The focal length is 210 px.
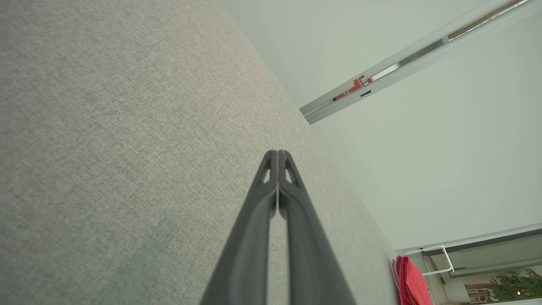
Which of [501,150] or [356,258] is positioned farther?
[501,150]

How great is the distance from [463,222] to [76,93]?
1392 millimetres

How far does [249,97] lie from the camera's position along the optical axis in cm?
28.9

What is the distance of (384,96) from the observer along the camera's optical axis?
0.690m

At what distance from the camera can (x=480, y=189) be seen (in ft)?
2.730

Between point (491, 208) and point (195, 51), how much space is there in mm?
1311

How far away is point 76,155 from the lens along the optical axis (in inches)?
4.70

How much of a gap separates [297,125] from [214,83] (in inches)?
7.48

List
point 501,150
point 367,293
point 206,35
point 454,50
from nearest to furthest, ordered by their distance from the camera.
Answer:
1. point 206,35
2. point 367,293
3. point 454,50
4. point 501,150

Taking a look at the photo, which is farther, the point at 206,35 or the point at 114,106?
the point at 206,35

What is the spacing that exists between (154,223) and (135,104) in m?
0.092

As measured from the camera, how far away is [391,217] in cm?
101.3

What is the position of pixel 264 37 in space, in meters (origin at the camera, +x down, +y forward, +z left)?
(-0.351, 0.668, 0.024)

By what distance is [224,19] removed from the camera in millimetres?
337

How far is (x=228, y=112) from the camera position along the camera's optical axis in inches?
9.41

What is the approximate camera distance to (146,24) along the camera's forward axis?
198 mm

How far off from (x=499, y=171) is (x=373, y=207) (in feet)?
1.655

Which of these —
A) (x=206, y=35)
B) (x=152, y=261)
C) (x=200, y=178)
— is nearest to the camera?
(x=152, y=261)

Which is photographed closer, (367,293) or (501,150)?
(367,293)

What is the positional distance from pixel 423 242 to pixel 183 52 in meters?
1.398

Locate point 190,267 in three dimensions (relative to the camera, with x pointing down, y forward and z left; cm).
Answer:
(9.0, 14.7, 5.9)

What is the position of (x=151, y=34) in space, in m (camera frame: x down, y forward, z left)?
(-0.109, 0.198, 0.119)

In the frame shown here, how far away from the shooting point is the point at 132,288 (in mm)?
119
